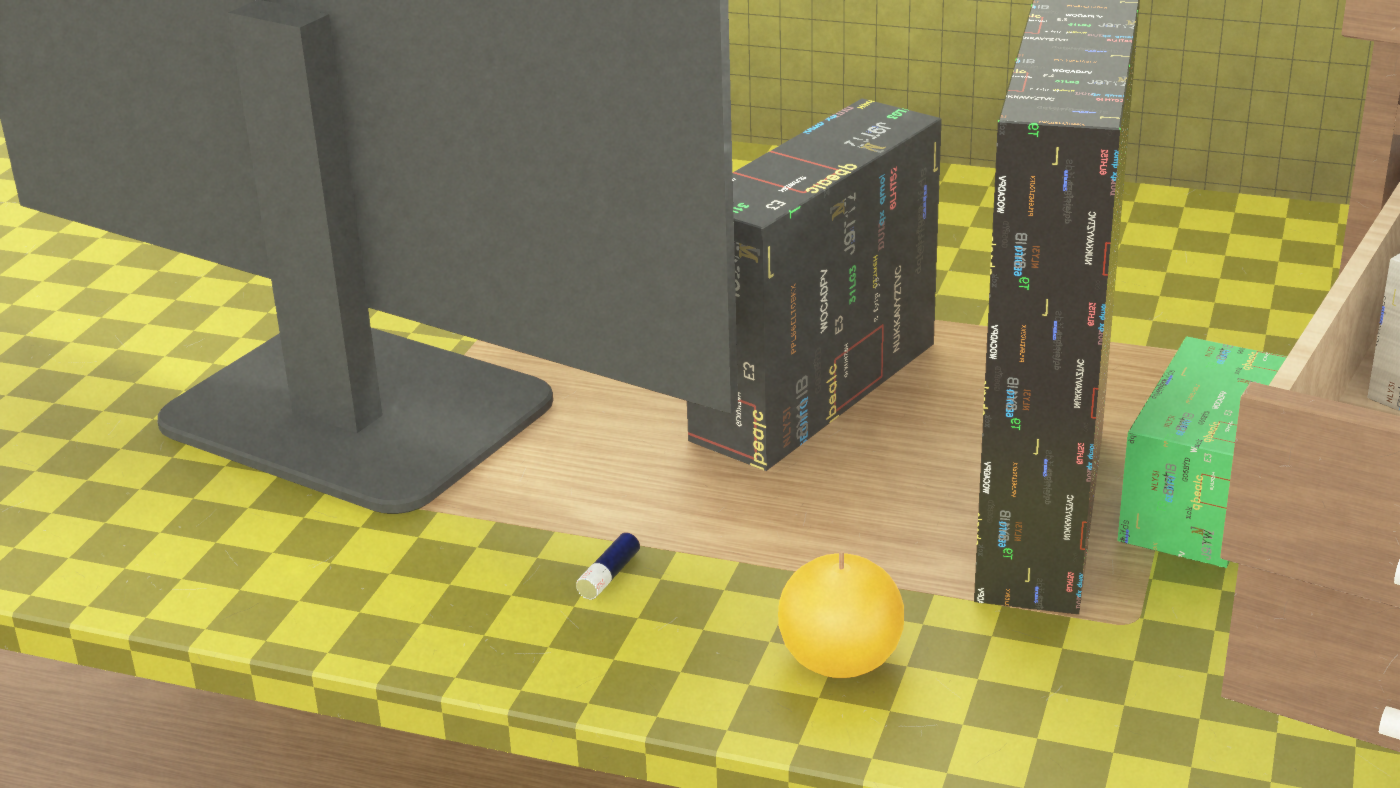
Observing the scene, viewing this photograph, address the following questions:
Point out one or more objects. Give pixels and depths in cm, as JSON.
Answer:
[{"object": "monitor", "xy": [400, 205], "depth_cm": 116.7}]

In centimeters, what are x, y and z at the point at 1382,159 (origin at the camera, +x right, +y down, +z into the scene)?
(32.7, -11.2, 93.7)

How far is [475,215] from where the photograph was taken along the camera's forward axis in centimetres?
113.7

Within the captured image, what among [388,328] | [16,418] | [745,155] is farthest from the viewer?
[745,155]

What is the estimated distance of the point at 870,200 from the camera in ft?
3.977

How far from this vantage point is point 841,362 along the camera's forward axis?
48.93 inches

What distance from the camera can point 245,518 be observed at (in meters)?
1.183

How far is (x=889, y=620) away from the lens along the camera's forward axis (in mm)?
1007

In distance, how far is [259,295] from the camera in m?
1.435

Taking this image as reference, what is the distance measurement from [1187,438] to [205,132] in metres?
0.629

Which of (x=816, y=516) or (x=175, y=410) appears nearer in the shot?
(x=816, y=516)

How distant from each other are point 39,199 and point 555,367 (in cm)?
38.0

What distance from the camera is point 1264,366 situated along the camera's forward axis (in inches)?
45.33

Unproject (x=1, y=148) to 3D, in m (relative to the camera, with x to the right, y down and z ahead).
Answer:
(-0.603, -0.212, 1.687)

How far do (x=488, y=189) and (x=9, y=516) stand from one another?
36.3cm

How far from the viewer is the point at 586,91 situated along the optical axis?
3.445 feet

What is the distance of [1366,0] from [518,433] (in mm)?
662

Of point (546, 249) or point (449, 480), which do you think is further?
point (449, 480)
